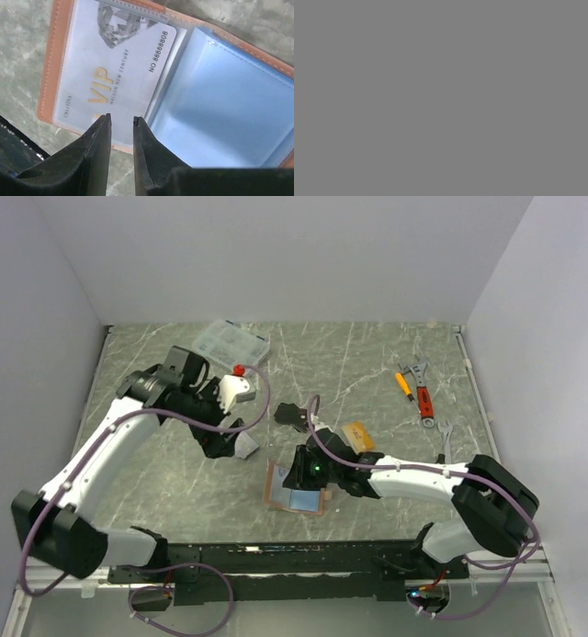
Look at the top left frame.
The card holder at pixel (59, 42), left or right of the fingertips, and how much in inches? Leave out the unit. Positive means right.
-1.4
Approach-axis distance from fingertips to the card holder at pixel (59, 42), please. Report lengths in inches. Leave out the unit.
1.7
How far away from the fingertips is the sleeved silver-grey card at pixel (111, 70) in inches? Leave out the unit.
1.2
